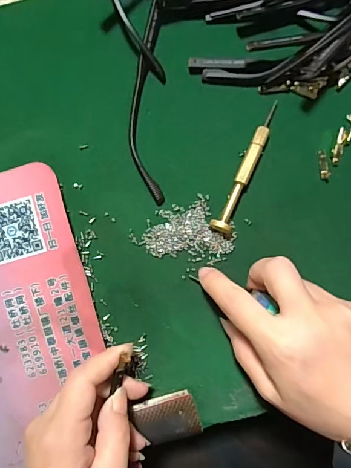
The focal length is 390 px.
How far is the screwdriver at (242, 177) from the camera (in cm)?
25.9
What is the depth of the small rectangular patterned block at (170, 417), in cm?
27.2
